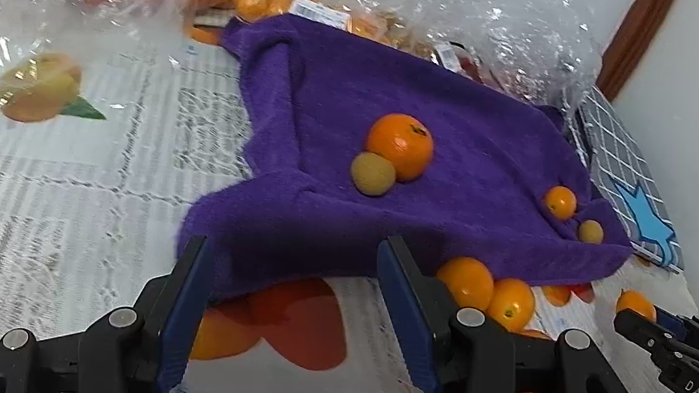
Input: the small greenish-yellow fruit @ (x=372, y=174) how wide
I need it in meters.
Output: about 0.027 m
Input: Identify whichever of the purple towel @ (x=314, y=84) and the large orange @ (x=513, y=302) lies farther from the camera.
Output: the purple towel
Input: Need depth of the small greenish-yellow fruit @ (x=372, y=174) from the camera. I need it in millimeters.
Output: about 208 mm
